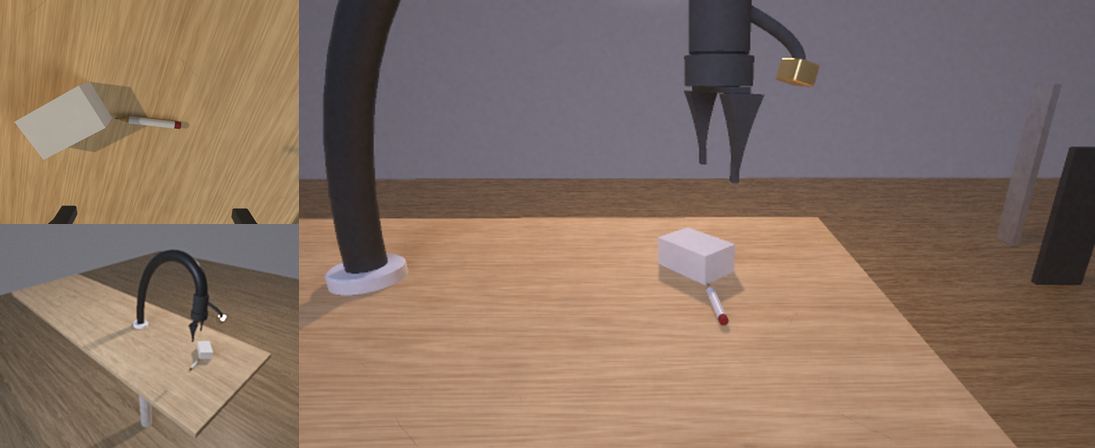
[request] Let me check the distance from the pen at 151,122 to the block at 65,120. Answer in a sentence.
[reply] The real-world distance between the pen at 151,122 and the block at 65,120 is approximately 11.3 centimeters.
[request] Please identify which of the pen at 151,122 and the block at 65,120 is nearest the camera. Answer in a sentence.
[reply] The pen at 151,122 and the block at 65,120 differ in depth, and the closer of them is the block.
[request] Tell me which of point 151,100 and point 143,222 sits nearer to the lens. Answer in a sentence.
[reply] Of point 151,100 and point 143,222, the camera is closer to point 151,100.
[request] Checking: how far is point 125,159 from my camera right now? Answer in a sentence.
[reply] The distance from the camera to point 125,159 comes out to 28.8 centimeters.
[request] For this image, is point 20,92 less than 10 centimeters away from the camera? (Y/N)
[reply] N
